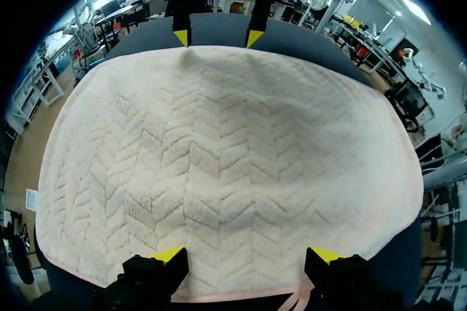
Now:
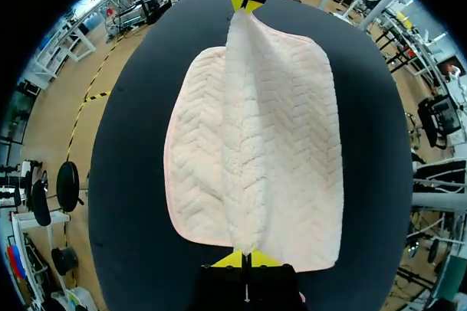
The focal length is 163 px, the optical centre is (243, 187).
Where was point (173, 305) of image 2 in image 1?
out of view
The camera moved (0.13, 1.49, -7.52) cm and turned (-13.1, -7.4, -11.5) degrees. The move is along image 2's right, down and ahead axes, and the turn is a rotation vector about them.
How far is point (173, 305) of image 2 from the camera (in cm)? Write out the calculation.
Match in image 1: out of view, so can't triangulate
Depth ≈ 18.6 cm
